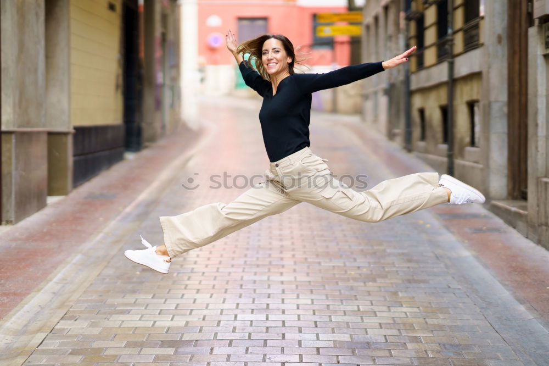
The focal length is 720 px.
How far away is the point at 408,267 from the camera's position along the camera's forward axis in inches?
320

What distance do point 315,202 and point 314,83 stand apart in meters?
0.86

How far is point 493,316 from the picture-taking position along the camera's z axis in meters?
6.38

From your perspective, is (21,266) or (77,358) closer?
(77,358)

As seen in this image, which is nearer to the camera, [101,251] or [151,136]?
[101,251]

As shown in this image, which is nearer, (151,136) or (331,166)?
(331,166)

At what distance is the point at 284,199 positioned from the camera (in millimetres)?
5262

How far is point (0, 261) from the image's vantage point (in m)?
8.10

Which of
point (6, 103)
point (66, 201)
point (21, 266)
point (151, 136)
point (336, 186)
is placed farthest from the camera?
point (151, 136)

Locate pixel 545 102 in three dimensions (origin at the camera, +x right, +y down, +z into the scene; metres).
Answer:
(3.52, -1.04, 9.30)

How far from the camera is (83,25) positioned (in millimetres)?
14539

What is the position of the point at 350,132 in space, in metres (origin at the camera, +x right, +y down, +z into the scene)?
(2.62, -1.73, 24.75)

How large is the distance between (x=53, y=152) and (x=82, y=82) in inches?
85.0

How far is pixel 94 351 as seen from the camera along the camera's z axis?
5383 millimetres

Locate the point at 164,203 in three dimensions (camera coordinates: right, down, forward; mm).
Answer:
(-1873, 352, 12281)

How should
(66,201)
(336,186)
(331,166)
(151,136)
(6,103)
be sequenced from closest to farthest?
(336,186), (6,103), (66,201), (331,166), (151,136)

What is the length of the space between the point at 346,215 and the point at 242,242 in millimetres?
4460

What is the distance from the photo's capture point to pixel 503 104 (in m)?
11.9

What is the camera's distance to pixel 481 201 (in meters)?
5.35

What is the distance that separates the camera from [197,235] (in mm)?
5258

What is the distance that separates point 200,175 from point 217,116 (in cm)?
1575

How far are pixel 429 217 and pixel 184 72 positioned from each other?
34.7m

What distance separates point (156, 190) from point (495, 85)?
6.42 m
